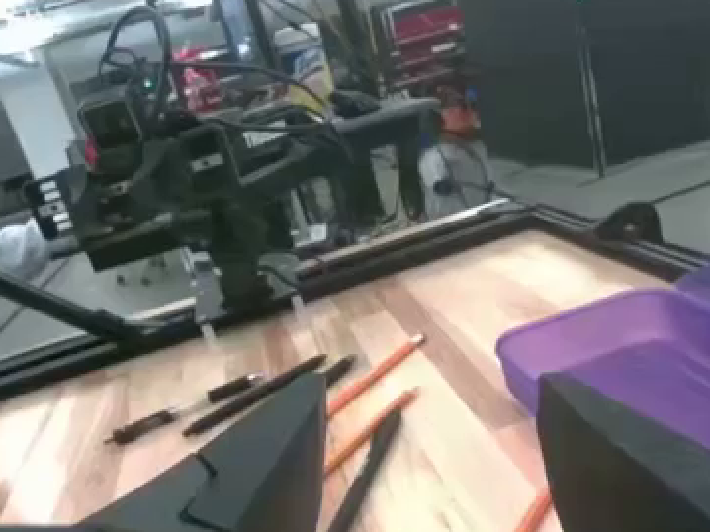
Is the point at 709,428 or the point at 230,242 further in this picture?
the point at 230,242

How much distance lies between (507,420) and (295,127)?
53.0cm

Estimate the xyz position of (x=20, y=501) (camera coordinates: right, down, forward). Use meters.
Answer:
(-0.257, 0.182, 0.495)

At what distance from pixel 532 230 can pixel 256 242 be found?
340 mm

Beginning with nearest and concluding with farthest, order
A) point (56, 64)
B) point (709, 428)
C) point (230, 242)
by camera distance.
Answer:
1. point (709, 428)
2. point (230, 242)
3. point (56, 64)

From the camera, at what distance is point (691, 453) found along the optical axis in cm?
7.3

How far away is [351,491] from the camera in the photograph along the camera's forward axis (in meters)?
0.391

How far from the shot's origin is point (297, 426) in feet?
0.270

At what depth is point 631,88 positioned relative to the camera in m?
3.885

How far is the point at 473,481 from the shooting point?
37.7 cm

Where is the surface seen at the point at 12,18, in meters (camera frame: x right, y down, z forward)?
(-2.146, -1.551, 4.140)

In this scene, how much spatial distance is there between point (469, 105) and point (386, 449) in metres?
4.520

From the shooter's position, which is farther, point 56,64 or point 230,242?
point 56,64

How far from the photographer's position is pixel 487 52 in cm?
442.4

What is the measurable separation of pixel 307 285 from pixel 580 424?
68.3 cm

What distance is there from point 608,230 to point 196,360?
1.477 ft

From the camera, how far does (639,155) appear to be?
3.980 m

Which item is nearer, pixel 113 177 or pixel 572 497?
pixel 572 497

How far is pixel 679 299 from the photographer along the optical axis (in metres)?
0.453

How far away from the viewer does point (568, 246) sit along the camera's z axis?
0.711m

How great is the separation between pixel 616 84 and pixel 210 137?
383.7cm

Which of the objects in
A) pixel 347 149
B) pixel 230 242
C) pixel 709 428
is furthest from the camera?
pixel 347 149

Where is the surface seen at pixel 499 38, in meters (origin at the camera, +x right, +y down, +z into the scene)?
(0.963, -1.507, 4.295)
